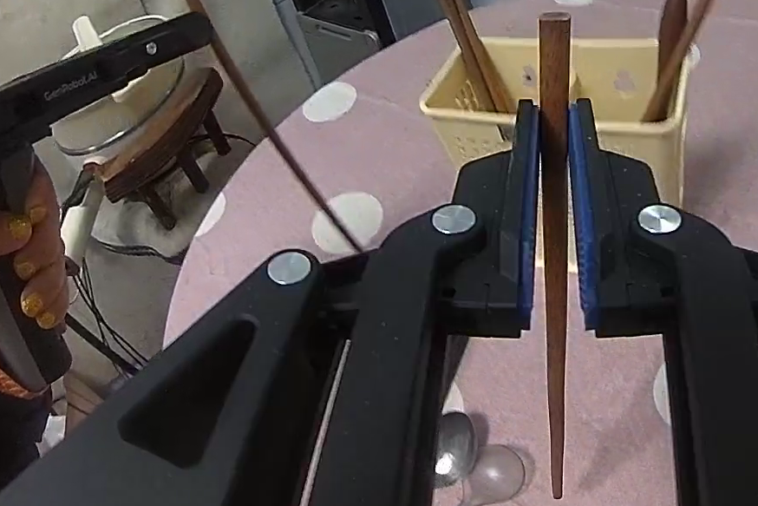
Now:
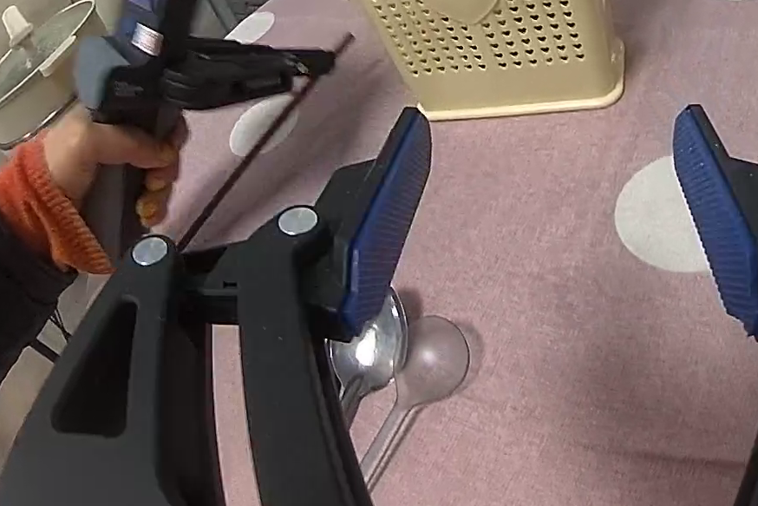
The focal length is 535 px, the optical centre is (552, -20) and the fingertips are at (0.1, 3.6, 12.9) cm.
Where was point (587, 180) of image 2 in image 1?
[637, 348]
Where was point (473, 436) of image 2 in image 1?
out of view
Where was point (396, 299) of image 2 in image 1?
[472, 428]
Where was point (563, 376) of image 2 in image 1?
[592, 499]
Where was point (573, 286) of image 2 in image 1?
[611, 435]
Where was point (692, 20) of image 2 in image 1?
[751, 205]
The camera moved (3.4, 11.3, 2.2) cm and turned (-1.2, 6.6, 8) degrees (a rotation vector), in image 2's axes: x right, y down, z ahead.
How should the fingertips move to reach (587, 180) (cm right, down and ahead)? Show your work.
In image 1: (637, 348)
Lens distortion: too large to triangulate
Depth by eye ≈ 25.7 cm
Right of the camera ≈ 1.8 cm
Down from the camera ≈ 10.1 cm
From the fingertips = (right, down, depth) - fingertips = (1.8, 10.1, 25.7) - (0.1, 3.6, 12.9) = (1.7, 6.5, 12.8) cm
If I closed now, would that point be between the fingertips? no
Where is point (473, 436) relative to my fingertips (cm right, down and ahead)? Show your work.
In image 1: out of view, so can't triangulate
Depth by eye ≈ 15.1 cm
Right of the camera ≈ -3.1 cm
Down from the camera ≈ 18.0 cm
From the fingertips = (right, down, depth) - fingertips = (-3.1, 18.0, 15.1) - (0.1, 3.6, 12.9) = (-3.2, 14.4, 2.2) cm
If I closed now, would that point be between the fingertips? no
